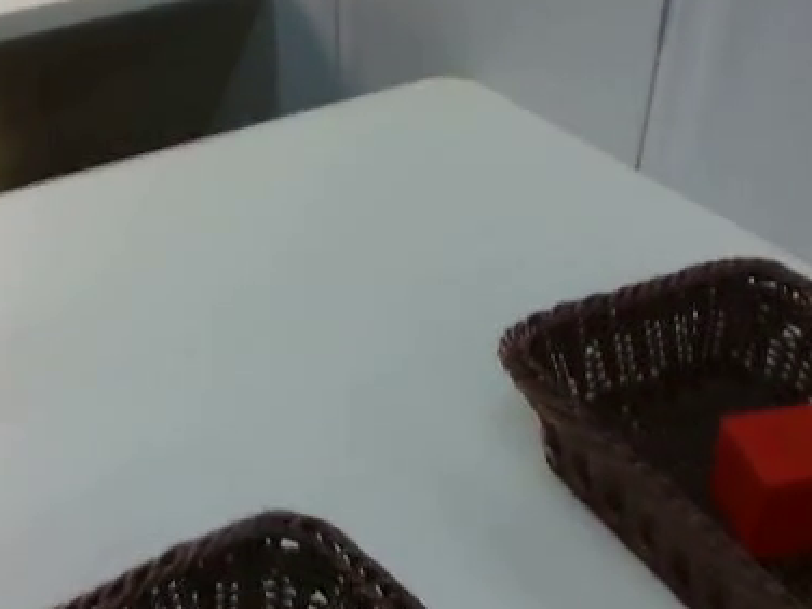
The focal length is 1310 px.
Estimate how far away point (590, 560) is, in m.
0.639
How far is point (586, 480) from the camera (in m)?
0.644
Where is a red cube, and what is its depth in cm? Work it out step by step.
Position in the image: (791, 482)
Edges: (781, 410), (803, 553)
Span in the image = sqrt((803 - 781)^2 + (553 - 410)^2) = 145 px
True span ≈ 6.7 cm
Distance from the camera = focal length * true span / span in the image = 1310 * 6.7 / 145 = 60.5 cm
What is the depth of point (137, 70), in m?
1.621
